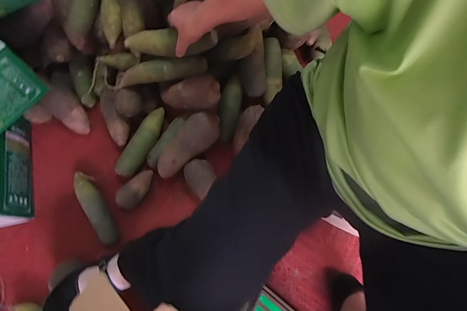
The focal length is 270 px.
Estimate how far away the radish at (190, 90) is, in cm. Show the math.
Opposite edges: (161, 98), (220, 87)
Real size ≈ 14.4 cm
Size in pixels = √((220 − 161)² + (98 − 87)²) = 60 px
Depth = focal length × real size ÷ size in pixels = 270 × 14.4 ÷ 60 = 64.8 cm
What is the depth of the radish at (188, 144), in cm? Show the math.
Opposite edges: (215, 114), (161, 177)
Real size ≈ 20.5 cm
Size in pixels = √((215 − 161)² + (177 − 114)²) = 83 px
Depth = focal length × real size ÷ size in pixels = 270 × 20.5 ÷ 83 = 66.7 cm
